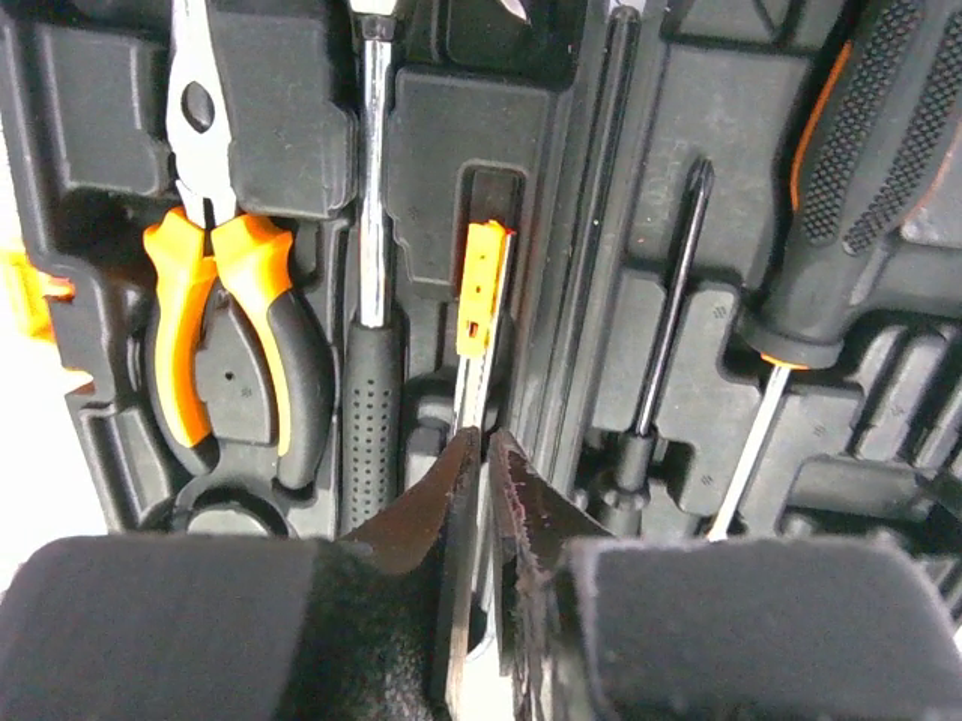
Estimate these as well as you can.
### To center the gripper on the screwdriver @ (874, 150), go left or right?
Right, no doubt.

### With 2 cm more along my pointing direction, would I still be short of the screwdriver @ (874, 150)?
yes

